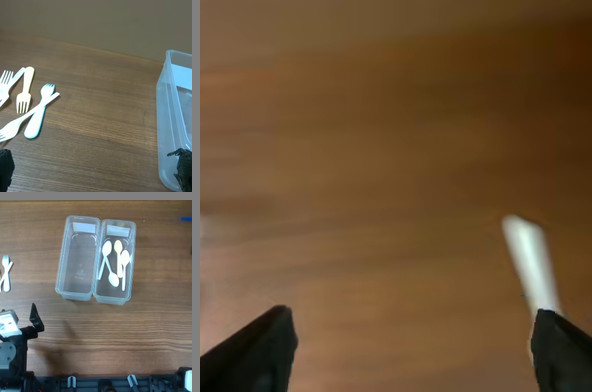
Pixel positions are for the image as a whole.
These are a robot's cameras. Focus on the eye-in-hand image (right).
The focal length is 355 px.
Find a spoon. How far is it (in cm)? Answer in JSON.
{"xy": [530, 262], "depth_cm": 35.1}
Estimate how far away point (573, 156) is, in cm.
39.6
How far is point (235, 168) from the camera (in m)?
0.389
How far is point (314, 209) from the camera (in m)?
0.371
